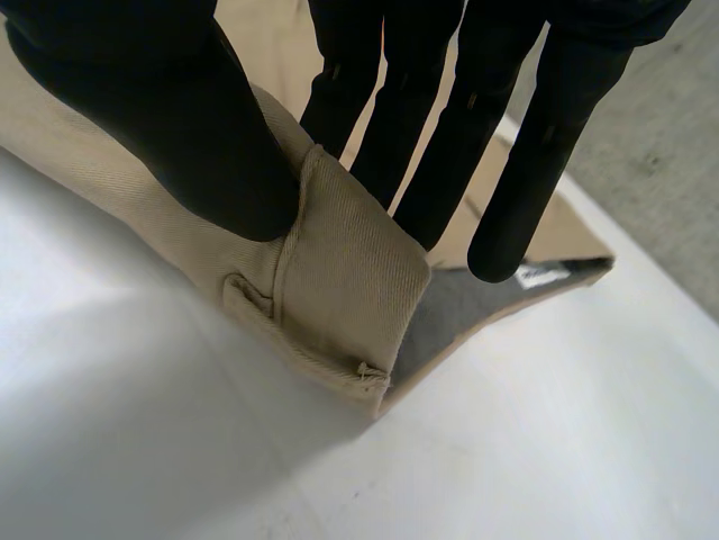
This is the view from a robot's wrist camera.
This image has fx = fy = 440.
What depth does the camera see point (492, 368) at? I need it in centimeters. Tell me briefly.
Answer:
The range from the camera to point (492, 368) is 22.8 cm.
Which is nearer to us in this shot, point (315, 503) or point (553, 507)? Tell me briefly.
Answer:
Comparing how far point (315, 503) and point (553, 507) are from the camera, the nearer is point (315, 503).
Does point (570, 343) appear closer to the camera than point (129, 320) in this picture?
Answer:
No.
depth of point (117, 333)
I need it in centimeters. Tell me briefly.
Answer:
In camera coordinates, point (117, 333) has a depth of 14.2 cm.
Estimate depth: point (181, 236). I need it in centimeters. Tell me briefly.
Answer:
The estimated depth of point (181, 236) from the camera is 15.0 cm.
